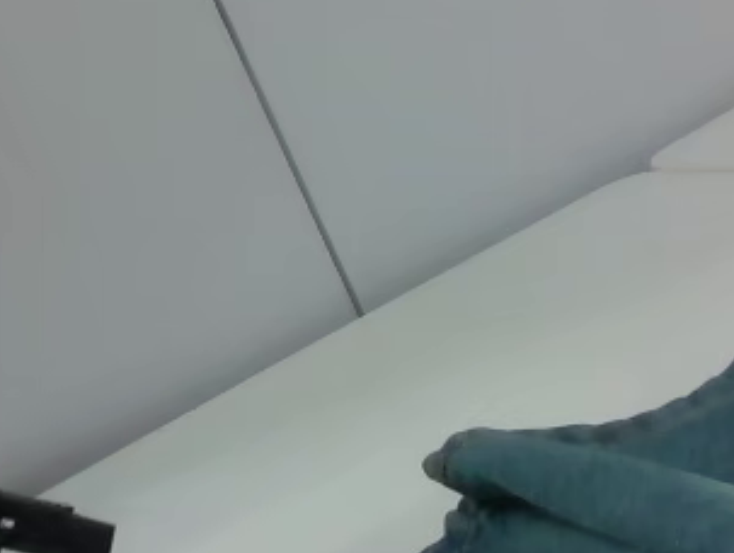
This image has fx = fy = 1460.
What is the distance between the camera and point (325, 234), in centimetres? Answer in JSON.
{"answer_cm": 88.4}
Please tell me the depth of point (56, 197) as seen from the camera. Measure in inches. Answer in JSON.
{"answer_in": 32.4}
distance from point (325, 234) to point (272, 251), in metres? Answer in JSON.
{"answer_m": 0.035}
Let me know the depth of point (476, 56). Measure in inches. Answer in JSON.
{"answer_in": 35.5}
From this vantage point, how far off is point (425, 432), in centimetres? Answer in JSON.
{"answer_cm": 66.8}
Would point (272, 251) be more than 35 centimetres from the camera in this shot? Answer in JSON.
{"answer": true}
